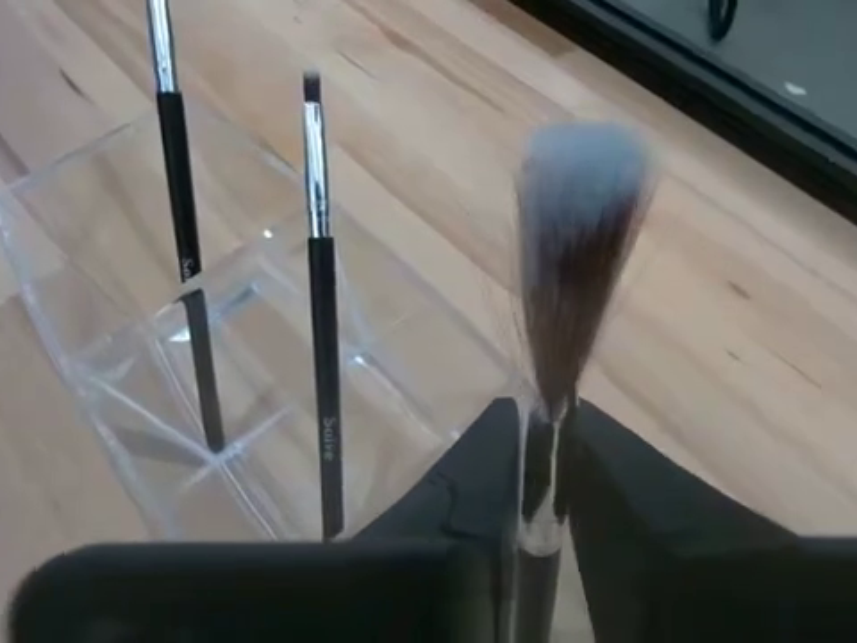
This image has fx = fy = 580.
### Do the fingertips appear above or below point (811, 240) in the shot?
Below

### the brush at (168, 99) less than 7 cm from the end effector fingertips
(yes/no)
No

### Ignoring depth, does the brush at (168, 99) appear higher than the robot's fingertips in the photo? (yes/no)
Yes

